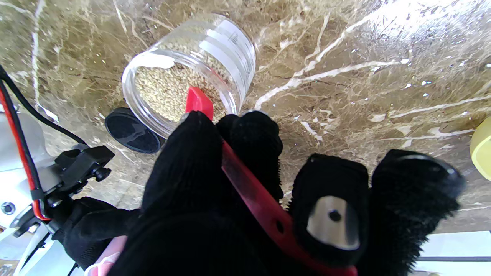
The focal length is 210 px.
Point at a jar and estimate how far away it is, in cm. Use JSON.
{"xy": [191, 73], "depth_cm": 14.5}
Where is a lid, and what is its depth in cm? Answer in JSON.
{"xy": [132, 131], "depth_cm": 32.1}
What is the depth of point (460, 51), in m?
0.174
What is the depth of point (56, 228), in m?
0.218
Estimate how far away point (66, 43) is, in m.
0.241
